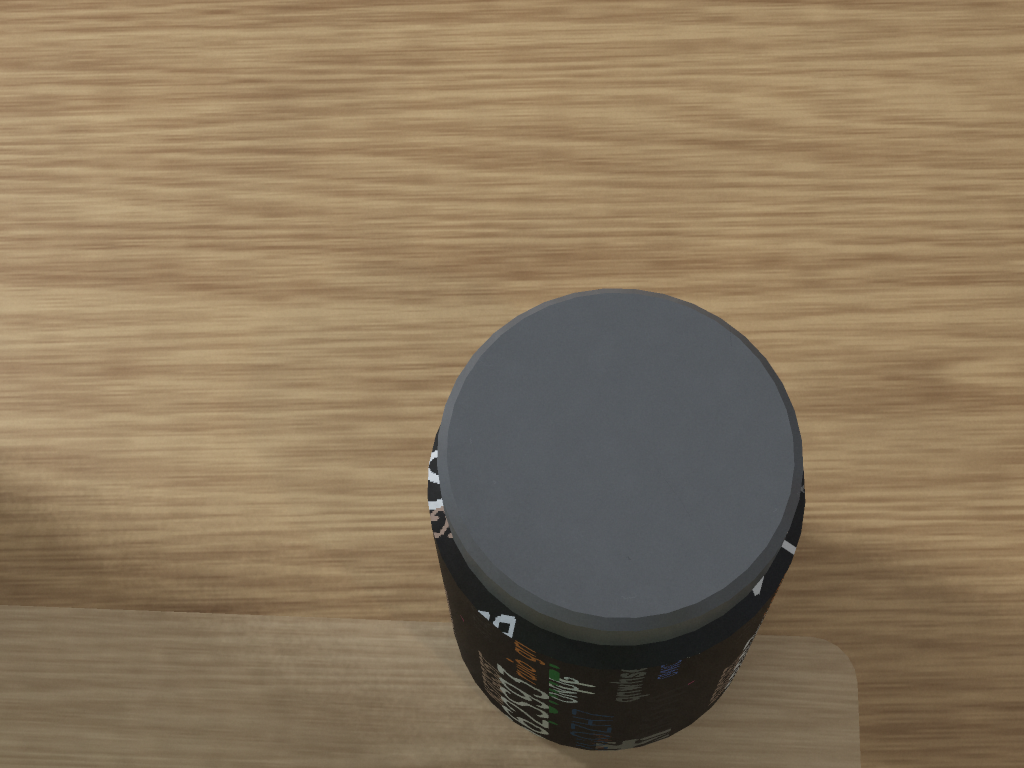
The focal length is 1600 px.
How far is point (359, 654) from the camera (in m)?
0.406
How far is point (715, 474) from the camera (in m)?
0.303
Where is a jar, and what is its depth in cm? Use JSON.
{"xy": [613, 513], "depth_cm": 30.1}
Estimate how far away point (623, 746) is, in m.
0.385
